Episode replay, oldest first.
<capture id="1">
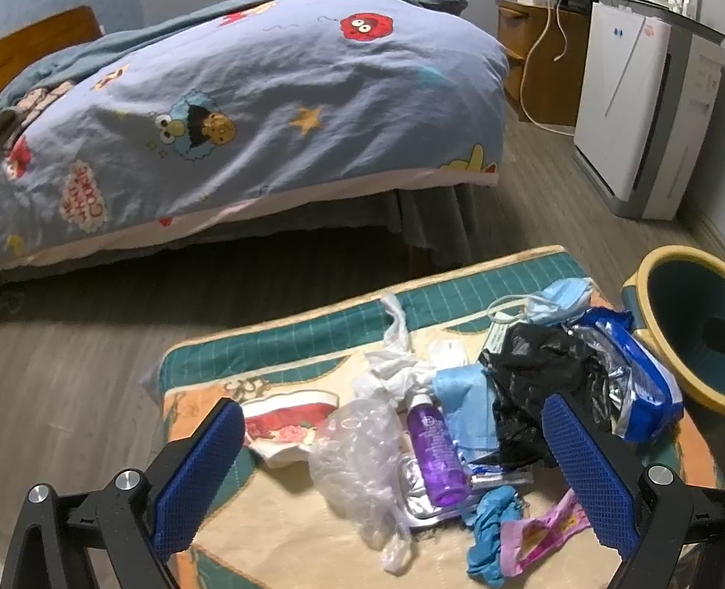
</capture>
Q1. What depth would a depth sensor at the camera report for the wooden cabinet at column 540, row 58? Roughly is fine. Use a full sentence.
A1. Measured from the camera, the wooden cabinet at column 540, row 58 is 1.05 metres away.

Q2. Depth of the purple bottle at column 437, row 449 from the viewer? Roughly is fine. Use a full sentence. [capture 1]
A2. Along the camera's viewing axis, the purple bottle at column 437, row 449 is 0.27 metres out.

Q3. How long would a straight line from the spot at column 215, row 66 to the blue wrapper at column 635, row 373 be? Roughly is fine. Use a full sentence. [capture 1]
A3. distance from the spot at column 215, row 66 to the blue wrapper at column 635, row 373 is roughly 0.68 metres

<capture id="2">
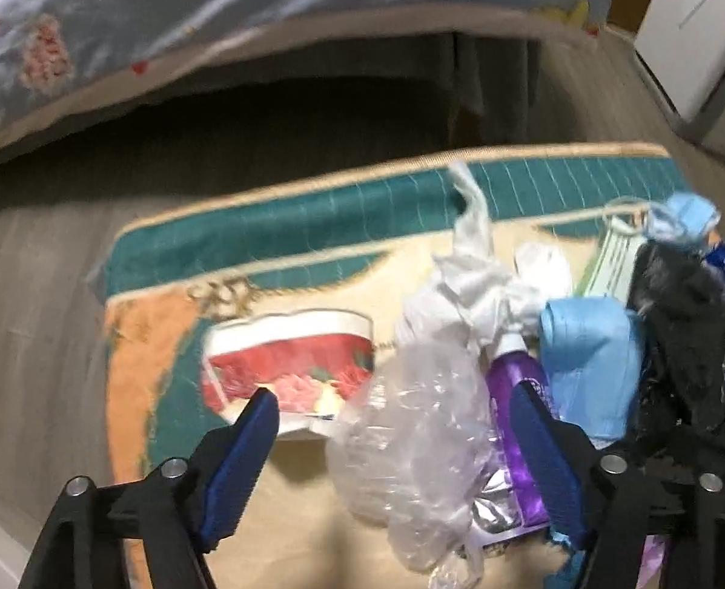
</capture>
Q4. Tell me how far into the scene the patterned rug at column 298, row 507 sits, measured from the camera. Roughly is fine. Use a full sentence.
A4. The distance from the camera to the patterned rug at column 298, row 507 is 0.18 metres.

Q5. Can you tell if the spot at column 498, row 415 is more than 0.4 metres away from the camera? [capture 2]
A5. no

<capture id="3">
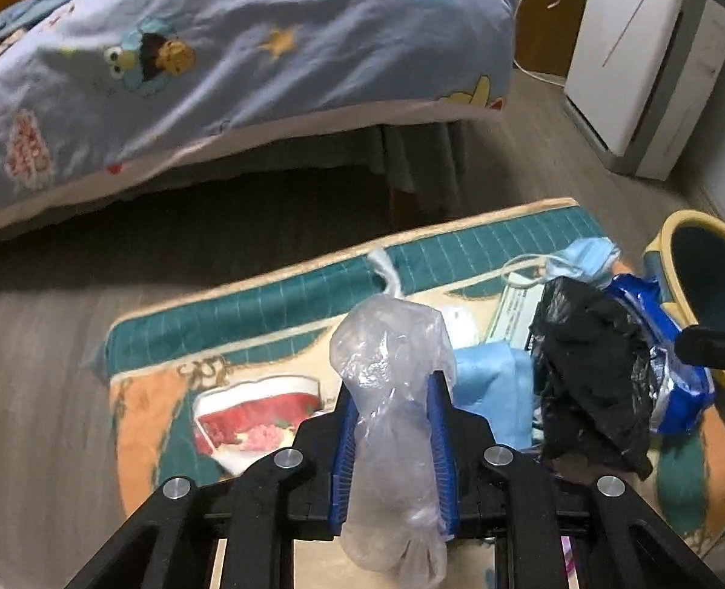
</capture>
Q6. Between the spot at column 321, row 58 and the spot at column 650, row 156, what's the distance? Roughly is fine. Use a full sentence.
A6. Measured in 3D, the distance from the spot at column 321, row 58 to the spot at column 650, row 156 is 0.87 metres.

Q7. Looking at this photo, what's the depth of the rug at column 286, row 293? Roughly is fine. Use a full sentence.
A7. Seen from the camera, the rug at column 286, row 293 lies at a depth of 0.31 metres.

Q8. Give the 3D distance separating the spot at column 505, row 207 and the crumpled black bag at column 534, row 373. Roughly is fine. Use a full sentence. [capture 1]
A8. The Euclidean distance from the spot at column 505, row 207 to the crumpled black bag at column 534, row 373 measures 0.73 metres.

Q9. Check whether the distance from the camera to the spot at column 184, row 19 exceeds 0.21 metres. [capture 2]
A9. yes

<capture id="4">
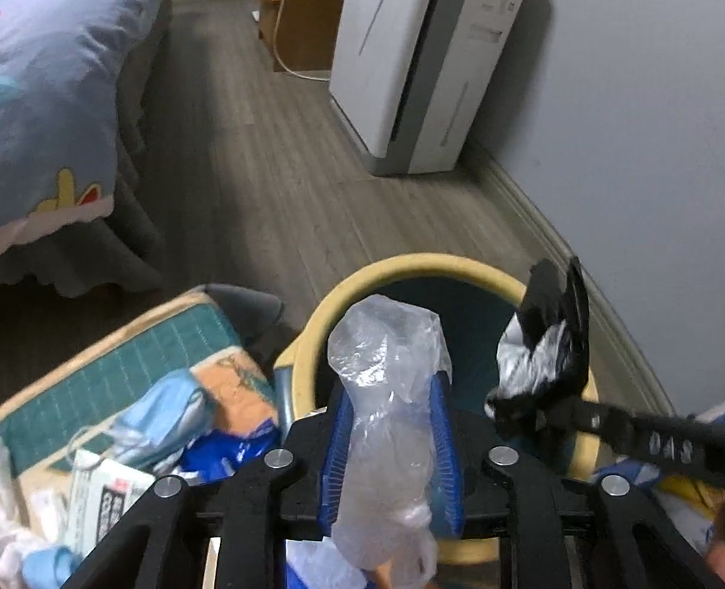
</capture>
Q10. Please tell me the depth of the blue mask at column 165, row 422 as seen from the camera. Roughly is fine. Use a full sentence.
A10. The blue mask at column 165, row 422 sits 0.21 metres from the camera.

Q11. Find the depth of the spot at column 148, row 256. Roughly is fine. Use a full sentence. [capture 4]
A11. The spot at column 148, row 256 is at a depth of 0.50 metres.

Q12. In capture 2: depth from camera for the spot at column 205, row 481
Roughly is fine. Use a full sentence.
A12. The spot at column 205, row 481 lies at roughly 0.07 metres from the camera.

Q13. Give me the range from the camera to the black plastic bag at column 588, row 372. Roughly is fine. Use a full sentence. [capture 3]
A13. The depth at the black plastic bag at column 588, row 372 is 0.21 metres.

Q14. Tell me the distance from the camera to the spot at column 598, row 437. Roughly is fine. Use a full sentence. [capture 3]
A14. The depth of the spot at column 598, row 437 is 0.19 metres.

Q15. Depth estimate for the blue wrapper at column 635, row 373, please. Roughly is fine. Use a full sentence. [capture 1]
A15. By my estimate, the blue wrapper at column 635, row 373 is 0.26 metres from the camera.

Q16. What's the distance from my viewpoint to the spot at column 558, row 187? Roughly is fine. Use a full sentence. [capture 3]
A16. The photo places the spot at column 558, row 187 at a depth of 0.73 metres.

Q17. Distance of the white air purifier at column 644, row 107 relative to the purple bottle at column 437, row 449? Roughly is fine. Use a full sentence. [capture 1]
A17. The vector from the purple bottle at column 437, row 449 to the white air purifier at column 644, row 107 has a length of 0.90 metres.

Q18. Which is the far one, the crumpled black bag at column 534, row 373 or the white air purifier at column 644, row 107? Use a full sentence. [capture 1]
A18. Of the crumpled black bag at column 534, row 373 and the white air purifier at column 644, row 107, the one farther from the camera is the white air purifier.

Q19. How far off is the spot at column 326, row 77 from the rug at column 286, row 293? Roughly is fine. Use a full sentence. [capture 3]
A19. Between the rug at column 286, row 293 and the spot at column 326, row 77, the distance is 0.25 metres.

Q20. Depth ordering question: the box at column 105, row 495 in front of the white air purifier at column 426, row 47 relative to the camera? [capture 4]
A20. yes

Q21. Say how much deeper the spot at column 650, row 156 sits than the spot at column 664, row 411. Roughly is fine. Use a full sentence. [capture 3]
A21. The depth of the spot at column 650, row 156 exceeds that of the spot at column 664, row 411 by 0.51 metres.

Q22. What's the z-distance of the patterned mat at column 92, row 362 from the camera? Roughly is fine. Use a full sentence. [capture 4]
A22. The patterned mat at column 92, row 362 lies at roughly 0.25 metres from the camera.

